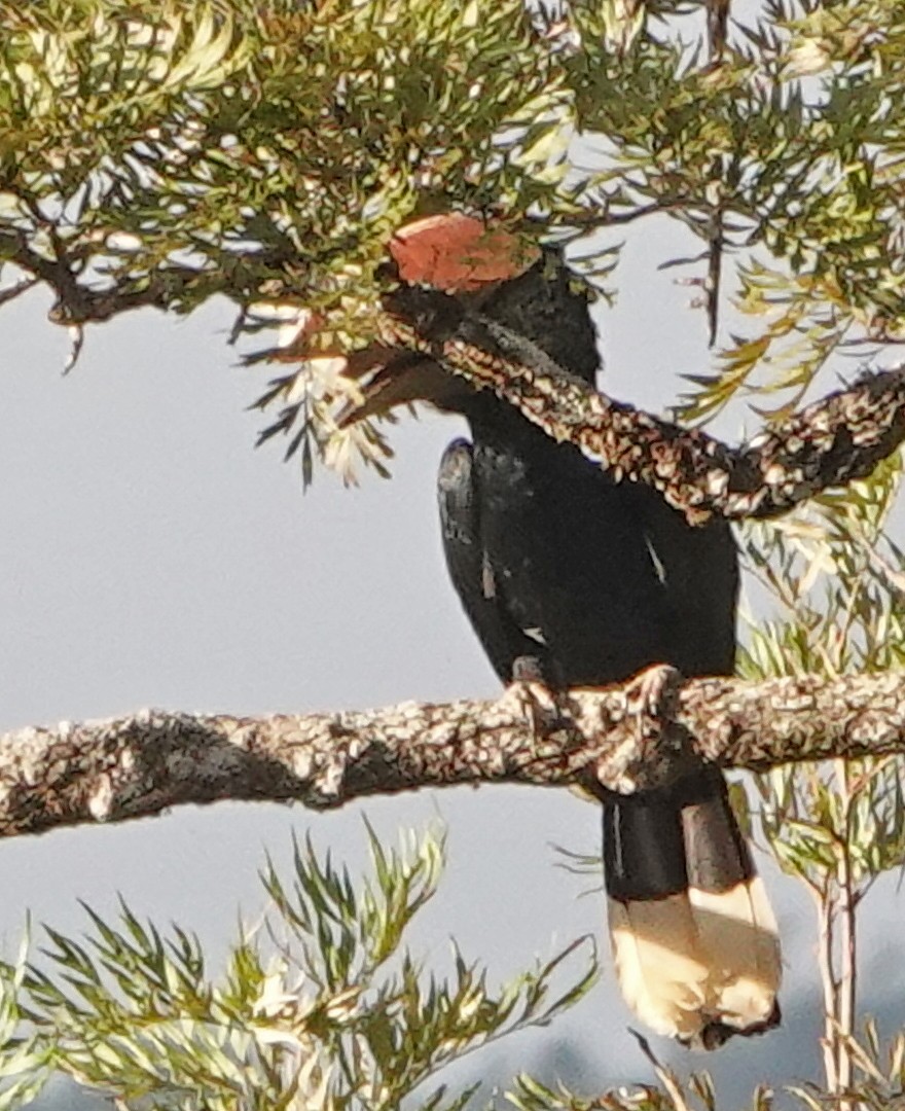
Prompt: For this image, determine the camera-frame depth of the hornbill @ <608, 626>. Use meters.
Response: 2.19

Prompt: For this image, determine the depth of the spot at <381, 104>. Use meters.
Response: 1.35

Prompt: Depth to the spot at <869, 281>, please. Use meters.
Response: 1.43

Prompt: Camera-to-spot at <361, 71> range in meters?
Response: 1.34

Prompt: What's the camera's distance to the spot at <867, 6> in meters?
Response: 1.39

